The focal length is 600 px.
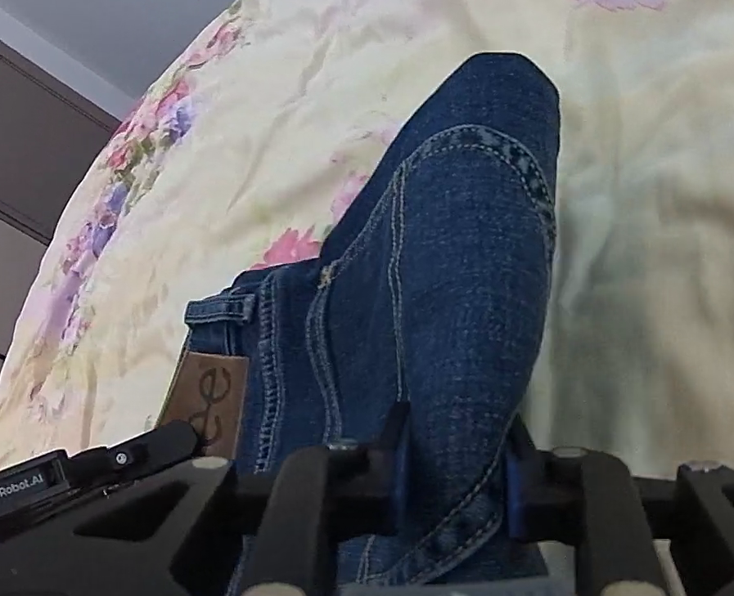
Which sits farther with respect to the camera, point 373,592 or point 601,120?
point 601,120

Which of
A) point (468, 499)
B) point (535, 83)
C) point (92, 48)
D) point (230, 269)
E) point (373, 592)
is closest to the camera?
point (373, 592)

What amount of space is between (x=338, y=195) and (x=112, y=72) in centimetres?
301.5

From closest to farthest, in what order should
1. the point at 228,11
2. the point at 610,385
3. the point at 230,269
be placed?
the point at 610,385, the point at 230,269, the point at 228,11

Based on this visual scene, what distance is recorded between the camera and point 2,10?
2485mm

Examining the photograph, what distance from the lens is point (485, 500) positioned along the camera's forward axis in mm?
114

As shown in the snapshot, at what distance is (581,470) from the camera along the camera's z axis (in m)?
0.088

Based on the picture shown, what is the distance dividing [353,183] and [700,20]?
20.4cm

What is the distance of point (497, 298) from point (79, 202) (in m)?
0.986

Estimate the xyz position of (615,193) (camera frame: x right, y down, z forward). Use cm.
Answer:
(9.0, -3.8, 21.0)

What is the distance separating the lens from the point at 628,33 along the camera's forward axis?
22.8cm

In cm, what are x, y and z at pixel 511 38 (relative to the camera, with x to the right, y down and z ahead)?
(7.1, -13.2, 28.6)

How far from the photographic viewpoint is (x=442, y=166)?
151mm

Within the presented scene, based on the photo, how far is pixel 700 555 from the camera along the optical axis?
0.223ft

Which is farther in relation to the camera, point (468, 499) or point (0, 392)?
point (0, 392)

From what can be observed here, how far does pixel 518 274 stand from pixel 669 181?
3.93 inches

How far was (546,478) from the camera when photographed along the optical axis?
94 millimetres

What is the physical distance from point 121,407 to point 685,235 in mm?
436

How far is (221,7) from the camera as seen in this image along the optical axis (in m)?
2.287

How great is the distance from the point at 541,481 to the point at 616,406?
0.326 ft

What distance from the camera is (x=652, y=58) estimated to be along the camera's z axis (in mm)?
215

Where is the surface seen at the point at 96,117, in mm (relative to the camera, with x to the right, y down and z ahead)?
(-1409, -897, 2845)

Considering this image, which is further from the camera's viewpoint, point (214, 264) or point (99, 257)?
point (99, 257)
